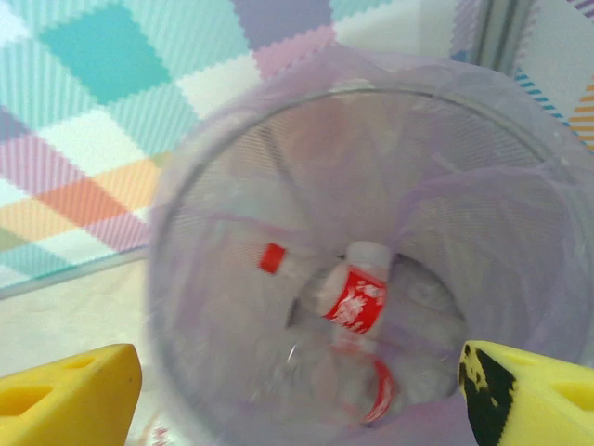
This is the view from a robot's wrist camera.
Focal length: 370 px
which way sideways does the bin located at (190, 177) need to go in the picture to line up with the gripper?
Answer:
right
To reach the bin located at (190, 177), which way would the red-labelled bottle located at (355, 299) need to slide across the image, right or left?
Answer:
left
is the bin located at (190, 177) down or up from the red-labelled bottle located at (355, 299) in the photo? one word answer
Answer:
up
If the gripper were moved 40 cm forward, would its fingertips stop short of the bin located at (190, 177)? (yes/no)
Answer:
no
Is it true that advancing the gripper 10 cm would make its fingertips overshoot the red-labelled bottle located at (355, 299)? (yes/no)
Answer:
no
